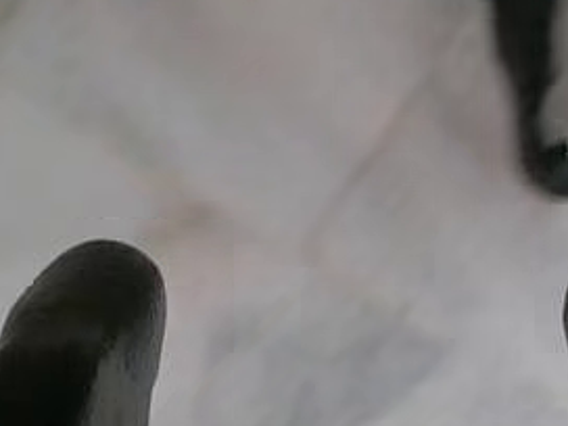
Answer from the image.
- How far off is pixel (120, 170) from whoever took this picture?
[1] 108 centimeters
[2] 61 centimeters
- 2
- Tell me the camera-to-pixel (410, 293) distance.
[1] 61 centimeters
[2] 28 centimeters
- 1
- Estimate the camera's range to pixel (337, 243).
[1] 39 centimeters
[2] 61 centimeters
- 2
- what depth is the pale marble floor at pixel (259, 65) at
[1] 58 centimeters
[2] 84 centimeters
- 1
